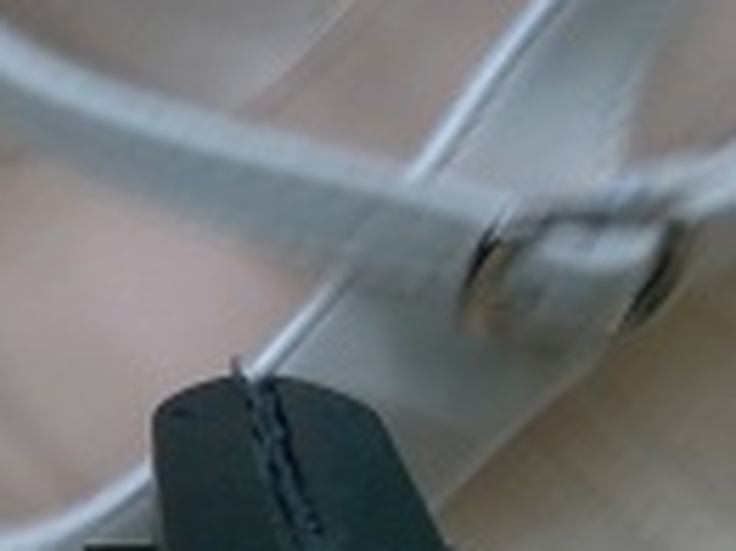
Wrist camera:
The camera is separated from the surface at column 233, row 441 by 93 millimeters.
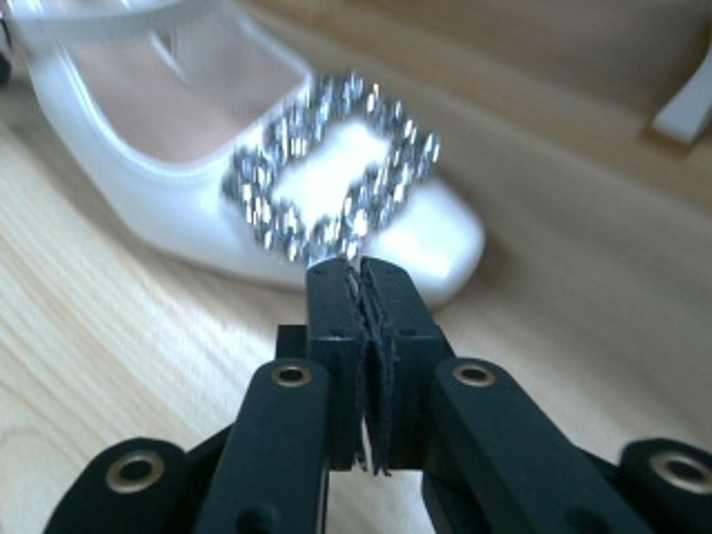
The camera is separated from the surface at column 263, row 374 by 70 millimeters.
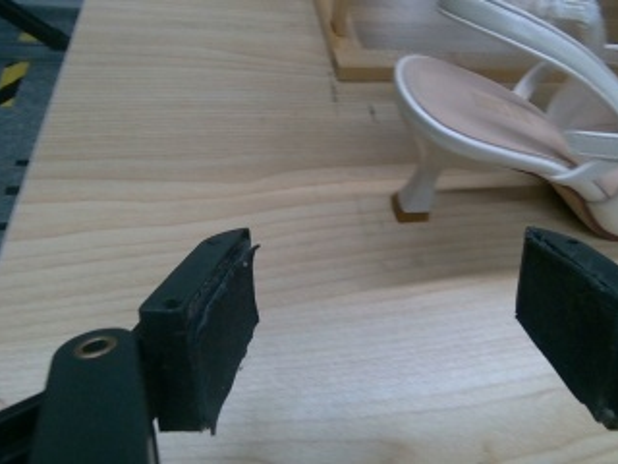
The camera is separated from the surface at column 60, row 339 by 154 millimeters.
